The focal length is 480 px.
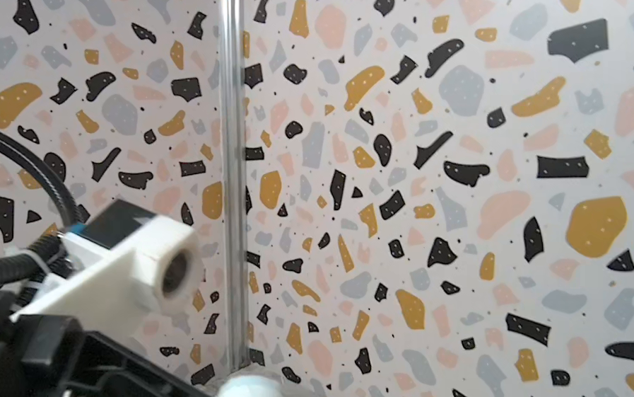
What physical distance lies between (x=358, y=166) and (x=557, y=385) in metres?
0.387

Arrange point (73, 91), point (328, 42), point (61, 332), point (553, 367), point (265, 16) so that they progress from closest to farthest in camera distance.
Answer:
point (61, 332) < point (553, 367) < point (73, 91) < point (328, 42) < point (265, 16)

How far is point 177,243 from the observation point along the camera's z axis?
19.6cm

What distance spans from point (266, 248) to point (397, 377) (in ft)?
1.067

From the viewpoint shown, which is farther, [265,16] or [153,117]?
[265,16]

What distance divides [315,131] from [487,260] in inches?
13.04

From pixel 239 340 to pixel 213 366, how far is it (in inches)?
2.86

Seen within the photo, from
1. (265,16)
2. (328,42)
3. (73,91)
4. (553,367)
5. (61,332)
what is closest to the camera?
(61,332)

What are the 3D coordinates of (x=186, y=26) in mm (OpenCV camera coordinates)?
(-225, -265, 839)

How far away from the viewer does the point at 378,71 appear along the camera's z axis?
73.1 centimetres

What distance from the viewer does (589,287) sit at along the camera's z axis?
56.5 cm

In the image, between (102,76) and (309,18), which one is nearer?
(102,76)

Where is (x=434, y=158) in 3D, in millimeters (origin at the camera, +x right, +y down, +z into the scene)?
(155, -46, 680)

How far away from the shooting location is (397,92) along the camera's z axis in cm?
71.2

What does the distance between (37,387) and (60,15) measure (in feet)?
2.276

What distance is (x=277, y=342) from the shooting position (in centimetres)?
89.0

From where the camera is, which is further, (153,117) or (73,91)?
(153,117)

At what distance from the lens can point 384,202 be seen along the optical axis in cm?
73.1

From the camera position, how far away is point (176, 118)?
82.9cm

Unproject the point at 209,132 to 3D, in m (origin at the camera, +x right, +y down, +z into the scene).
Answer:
(-0.200, -0.107, 0.879)

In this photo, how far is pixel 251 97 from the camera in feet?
2.913

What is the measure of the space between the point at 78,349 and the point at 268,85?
76.2cm

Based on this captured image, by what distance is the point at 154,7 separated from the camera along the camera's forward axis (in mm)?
795
